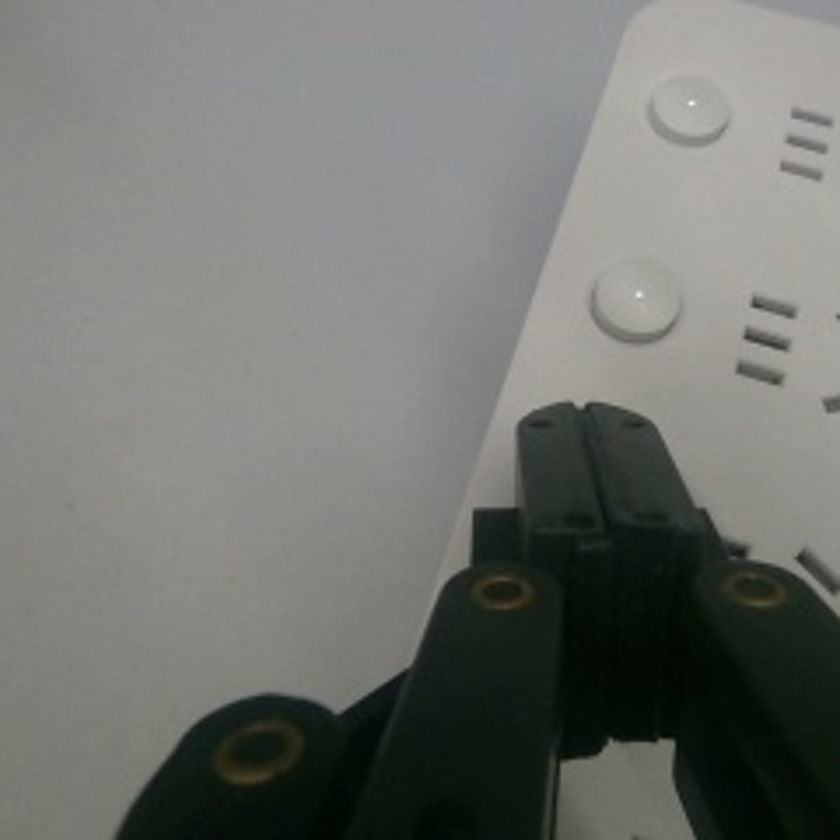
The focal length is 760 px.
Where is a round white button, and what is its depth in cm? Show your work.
Location: (638, 288)
Edge pixels: (593, 301), (680, 301)
Apparent size = 680 - 593 = 87 px
True size ≈ 1.4 cm
Depth = focal length · true size / apparent size = 760 · 1.4 / 87 = 12.2 cm
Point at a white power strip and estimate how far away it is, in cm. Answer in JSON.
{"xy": [736, 313], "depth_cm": 12.7}
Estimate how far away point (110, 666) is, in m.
0.133
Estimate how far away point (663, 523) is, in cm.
7.0
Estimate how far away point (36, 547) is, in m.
0.140
